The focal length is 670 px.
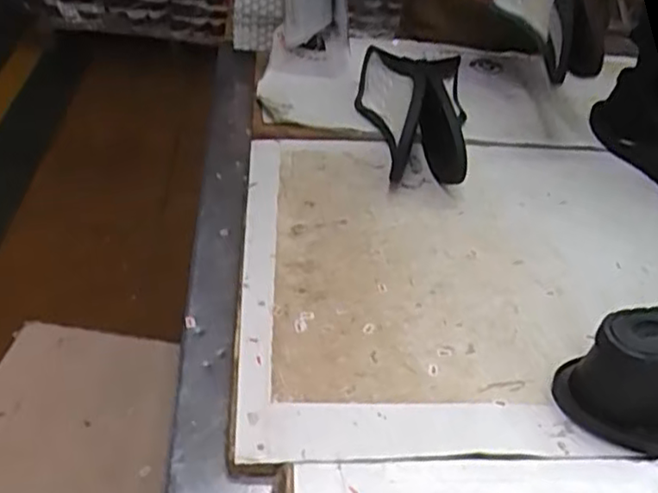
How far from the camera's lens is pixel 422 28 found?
1010mm

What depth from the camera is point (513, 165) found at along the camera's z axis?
2.490 ft

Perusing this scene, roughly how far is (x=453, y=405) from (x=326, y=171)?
12.72 inches

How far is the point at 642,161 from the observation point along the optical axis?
746 mm

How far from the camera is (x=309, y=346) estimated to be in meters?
0.530

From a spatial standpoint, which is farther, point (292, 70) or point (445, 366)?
point (292, 70)

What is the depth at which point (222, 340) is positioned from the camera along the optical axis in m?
0.544

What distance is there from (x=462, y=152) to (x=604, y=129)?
11.42 inches

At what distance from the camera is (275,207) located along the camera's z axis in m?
0.664

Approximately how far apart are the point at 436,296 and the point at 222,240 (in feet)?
0.694

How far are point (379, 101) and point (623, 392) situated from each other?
44.4cm

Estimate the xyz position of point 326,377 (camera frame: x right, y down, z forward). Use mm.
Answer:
(-2, 98, 501)

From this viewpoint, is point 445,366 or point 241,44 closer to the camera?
point 445,366

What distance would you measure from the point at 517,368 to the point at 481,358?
27 mm

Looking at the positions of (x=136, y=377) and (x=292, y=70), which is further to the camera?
(x=292, y=70)

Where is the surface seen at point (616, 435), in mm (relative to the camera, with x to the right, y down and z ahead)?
(204, 135, 479)

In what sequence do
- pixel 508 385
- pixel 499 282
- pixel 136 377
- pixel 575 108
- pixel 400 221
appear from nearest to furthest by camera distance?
pixel 508 385 < pixel 499 282 < pixel 400 221 < pixel 136 377 < pixel 575 108

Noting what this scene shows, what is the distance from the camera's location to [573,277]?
61.6cm

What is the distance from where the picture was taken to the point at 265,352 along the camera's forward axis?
20.50 inches

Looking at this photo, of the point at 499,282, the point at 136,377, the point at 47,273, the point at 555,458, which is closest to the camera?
the point at 555,458

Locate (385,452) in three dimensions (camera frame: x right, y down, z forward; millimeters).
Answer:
(38, 139, 453)

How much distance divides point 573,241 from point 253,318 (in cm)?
32.6

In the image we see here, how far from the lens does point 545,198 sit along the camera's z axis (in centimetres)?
71.6
